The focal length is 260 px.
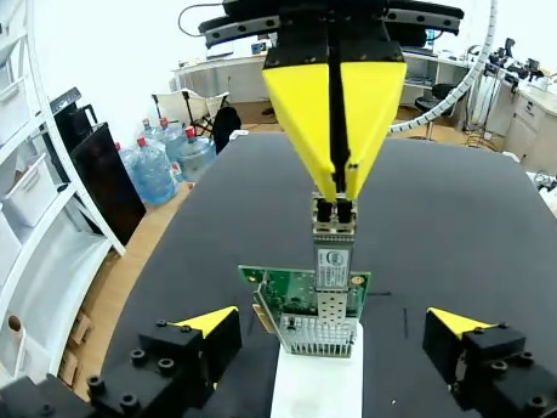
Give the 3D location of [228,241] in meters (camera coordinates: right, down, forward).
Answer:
(-0.069, 0.043, 0.347)

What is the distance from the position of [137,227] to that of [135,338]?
1.58 meters

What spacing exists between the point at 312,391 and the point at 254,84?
10.364 feet

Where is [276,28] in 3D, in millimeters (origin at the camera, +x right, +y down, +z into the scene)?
(-6, -92, 108)

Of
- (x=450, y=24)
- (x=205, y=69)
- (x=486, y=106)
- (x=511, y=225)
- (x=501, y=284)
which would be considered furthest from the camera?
(x=205, y=69)

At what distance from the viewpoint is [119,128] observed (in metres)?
1.76

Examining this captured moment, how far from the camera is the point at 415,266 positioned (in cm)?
26.9

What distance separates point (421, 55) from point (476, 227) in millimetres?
2156

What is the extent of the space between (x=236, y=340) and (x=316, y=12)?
6.01 inches

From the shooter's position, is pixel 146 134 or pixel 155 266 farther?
pixel 146 134

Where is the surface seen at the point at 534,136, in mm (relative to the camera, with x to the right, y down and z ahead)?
(1662, -529, 1001)

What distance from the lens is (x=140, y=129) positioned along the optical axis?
2.00 metres

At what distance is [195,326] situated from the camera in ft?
0.28

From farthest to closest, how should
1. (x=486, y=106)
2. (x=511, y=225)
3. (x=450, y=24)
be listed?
(x=486, y=106) → (x=511, y=225) → (x=450, y=24)

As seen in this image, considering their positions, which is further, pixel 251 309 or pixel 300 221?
pixel 300 221

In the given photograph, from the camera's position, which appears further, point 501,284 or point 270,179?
point 270,179

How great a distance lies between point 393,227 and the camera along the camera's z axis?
0.32 metres

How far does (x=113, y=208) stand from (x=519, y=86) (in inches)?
115.12

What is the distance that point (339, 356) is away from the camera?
0.20m

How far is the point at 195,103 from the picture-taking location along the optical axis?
182.7 centimetres

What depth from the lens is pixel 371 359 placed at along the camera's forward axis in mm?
202

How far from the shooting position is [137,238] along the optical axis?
1.52 metres

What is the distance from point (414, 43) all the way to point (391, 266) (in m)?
0.24
